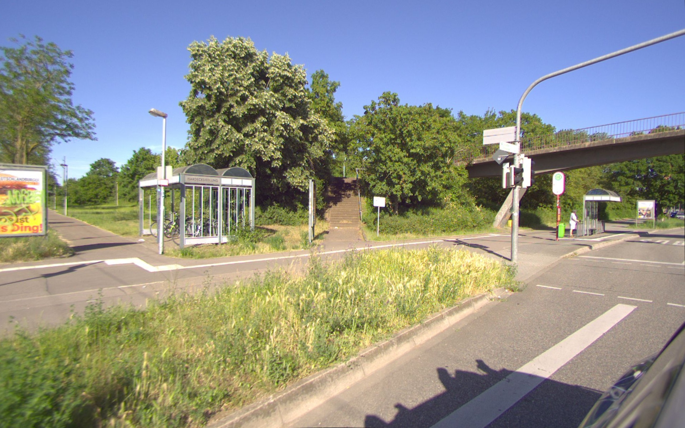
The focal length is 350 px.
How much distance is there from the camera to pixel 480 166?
29.7 meters

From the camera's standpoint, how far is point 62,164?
105 ft

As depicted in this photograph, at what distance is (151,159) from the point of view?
62.1 meters

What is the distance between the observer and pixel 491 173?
2801cm

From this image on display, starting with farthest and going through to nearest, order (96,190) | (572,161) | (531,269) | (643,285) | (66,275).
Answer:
(96,190) → (572,161) → (531,269) → (66,275) → (643,285)

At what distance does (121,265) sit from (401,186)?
553 inches

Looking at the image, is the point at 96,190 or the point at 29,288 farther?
the point at 96,190

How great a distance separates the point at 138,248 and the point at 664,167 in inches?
2129

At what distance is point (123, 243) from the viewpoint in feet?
45.6

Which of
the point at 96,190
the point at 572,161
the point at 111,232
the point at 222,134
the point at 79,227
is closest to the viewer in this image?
the point at 222,134

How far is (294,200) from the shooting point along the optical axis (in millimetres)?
21056

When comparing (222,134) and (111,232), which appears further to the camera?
(111,232)

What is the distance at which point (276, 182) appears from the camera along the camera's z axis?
65.7ft

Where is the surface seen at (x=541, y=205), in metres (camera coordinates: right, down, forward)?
(21.27, -0.45, 36.94)

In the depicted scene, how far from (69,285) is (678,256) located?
61.0ft

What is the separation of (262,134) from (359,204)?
36.0 feet

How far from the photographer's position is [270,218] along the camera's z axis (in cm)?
2040

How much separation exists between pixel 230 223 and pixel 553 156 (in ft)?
73.6

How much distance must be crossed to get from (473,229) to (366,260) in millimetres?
18671

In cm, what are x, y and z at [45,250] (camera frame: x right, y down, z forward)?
(-821, 110, 994)

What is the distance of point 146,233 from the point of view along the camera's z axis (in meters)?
16.8

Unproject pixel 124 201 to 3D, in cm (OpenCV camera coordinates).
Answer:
(-4378, -164, 7261)

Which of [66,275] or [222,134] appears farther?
[222,134]
